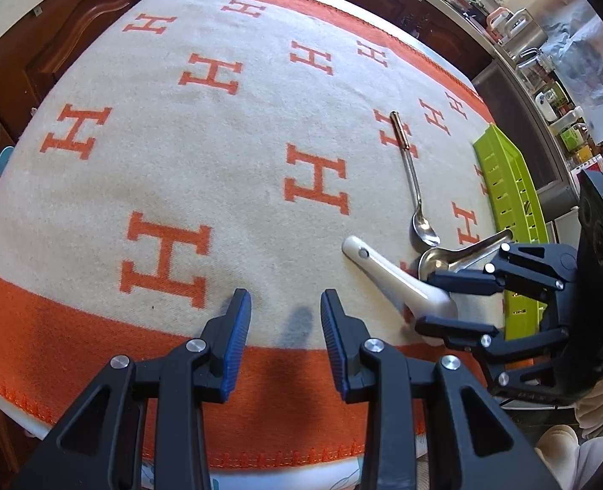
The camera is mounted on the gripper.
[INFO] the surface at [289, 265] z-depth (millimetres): 148
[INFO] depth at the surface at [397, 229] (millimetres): 187
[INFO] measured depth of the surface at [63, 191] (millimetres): 104
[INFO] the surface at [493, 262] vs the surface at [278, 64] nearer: surface at [493, 262]
